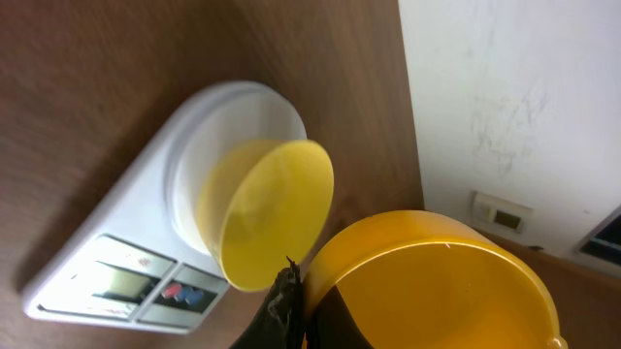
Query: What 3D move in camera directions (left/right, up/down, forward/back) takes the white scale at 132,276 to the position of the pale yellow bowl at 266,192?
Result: Right: 8.8cm, up: 5.8cm and forward: 5.4cm.
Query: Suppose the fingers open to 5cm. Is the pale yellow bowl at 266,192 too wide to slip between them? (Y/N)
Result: Y.
